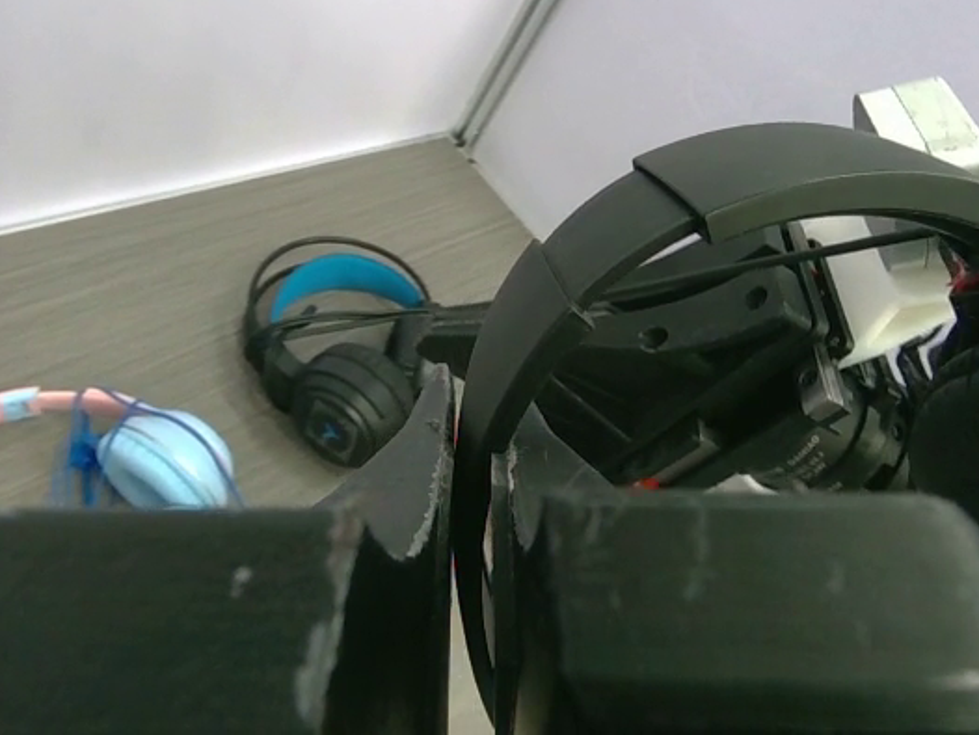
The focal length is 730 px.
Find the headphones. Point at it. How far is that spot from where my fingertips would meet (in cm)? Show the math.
Where the fingertips would meet: pixel (480, 382), depth ≈ 14.9 cm
Headphones: pixel (348, 399), depth ≈ 53.7 cm
Forward = object depth - fingertip depth = 53.7 - 14.9 = 38.8 cm
Right of the fingertips ≈ -10.5 cm
Down from the fingertips ≈ 6.0 cm
Total distance = sqrt(forward^2 + right^2 + down^2) = sqrt(38.8^2 + (-10.5)^2 + 6.0^2) = 40.6 cm
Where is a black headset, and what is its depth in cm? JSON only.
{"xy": [724, 185], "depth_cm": 9.4}
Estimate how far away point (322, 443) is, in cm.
56.8
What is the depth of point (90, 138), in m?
0.592
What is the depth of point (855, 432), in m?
0.244
